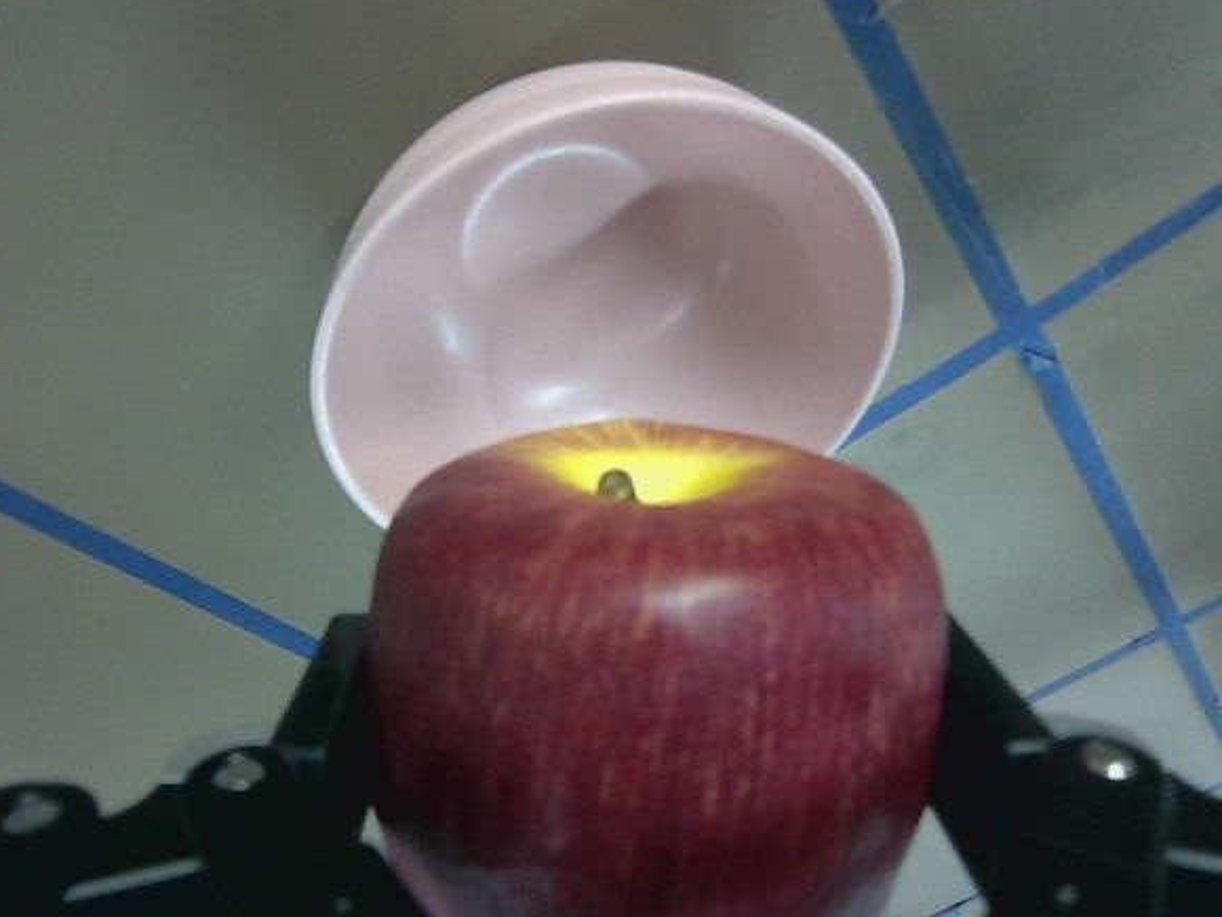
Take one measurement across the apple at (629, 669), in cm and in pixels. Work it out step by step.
Physical span ≈ 7.2 cm
Edges: (369, 669), (944, 669)
Apparent span = 944 - 369 = 575 px
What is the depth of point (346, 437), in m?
0.198
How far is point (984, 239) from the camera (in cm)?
26.7
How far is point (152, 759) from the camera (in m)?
0.348
